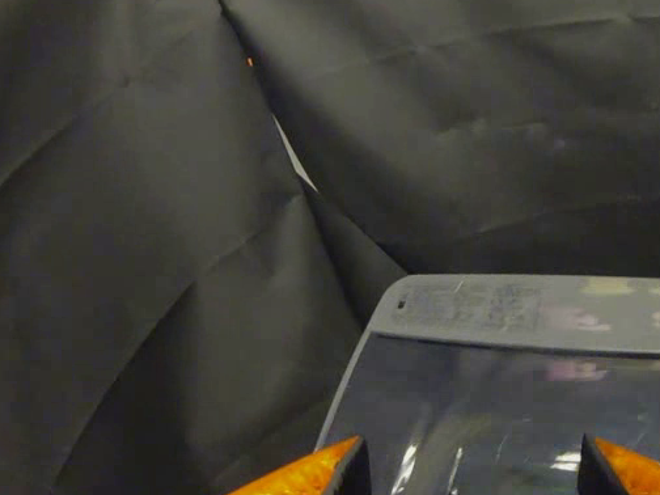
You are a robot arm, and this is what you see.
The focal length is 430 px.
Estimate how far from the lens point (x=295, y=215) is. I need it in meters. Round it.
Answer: 0.64 m.
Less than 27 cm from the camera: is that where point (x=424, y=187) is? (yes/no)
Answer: No.
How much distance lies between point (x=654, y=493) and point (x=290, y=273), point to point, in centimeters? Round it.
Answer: 62 cm.
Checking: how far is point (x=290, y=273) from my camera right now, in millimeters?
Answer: 672 mm.
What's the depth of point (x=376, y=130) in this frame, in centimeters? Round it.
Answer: 54 cm.
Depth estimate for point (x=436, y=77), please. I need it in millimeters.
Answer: 482 mm.
